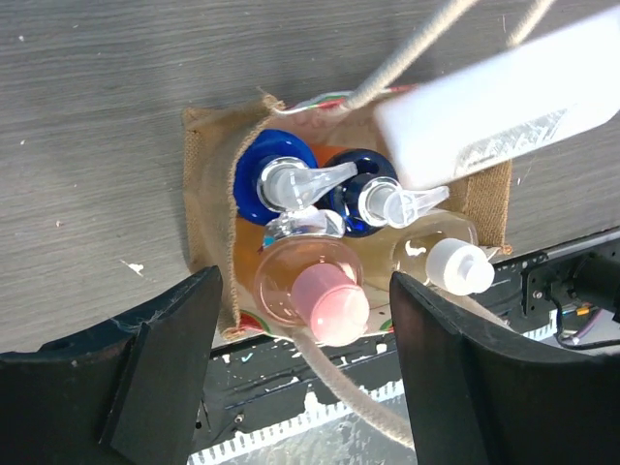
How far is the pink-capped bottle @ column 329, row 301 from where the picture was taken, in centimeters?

It's roughly 16.8 cm from the lens.

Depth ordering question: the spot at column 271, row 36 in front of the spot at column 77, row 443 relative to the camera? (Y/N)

N

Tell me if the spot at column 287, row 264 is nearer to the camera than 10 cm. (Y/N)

N

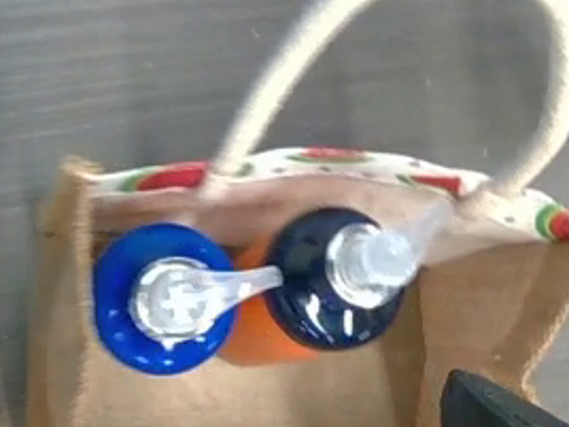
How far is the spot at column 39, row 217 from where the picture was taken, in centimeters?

It's roughly 41.6 cm from the lens.

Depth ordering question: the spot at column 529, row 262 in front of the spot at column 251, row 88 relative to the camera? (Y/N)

Y

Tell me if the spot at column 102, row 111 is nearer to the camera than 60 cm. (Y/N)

Y

